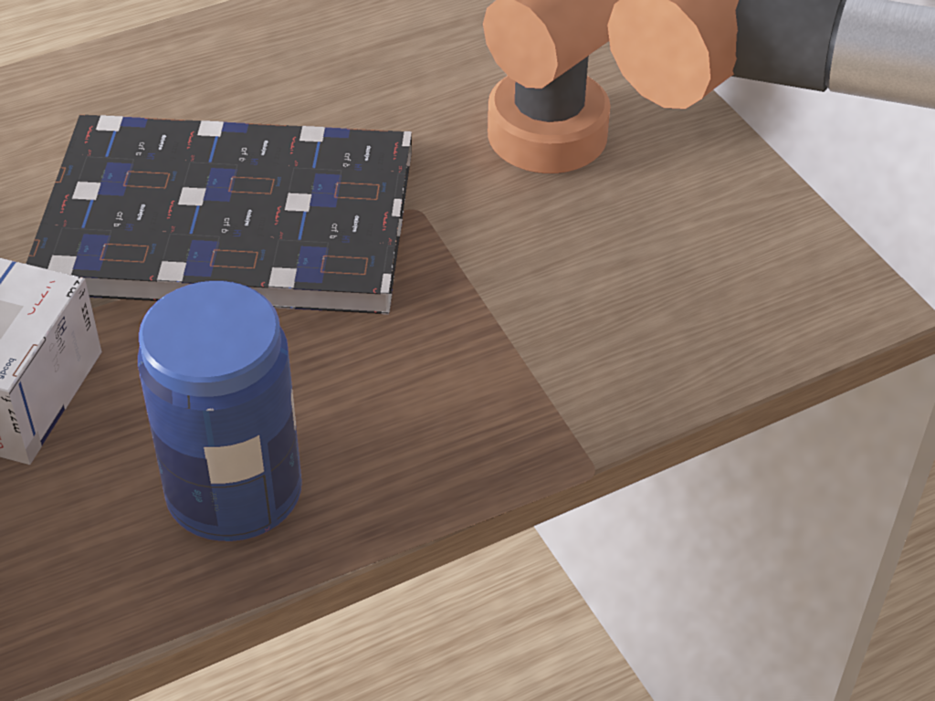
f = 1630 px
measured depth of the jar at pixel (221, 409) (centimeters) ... 84.5
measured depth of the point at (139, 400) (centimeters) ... 100.8
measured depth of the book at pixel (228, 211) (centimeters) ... 109.6
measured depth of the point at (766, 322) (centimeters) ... 105.9
